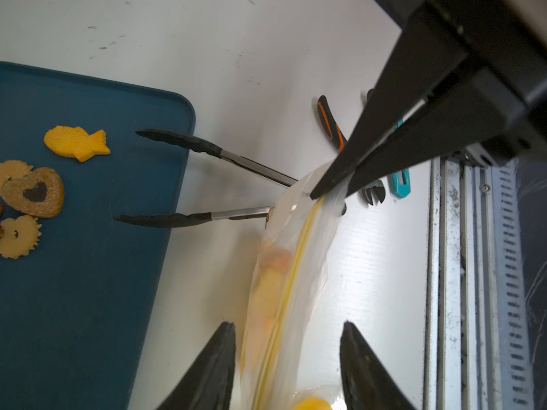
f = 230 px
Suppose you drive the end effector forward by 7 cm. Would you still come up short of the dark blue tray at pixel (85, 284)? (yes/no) Yes
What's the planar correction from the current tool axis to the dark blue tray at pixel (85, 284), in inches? Left 8.2 in and down 3.4 in
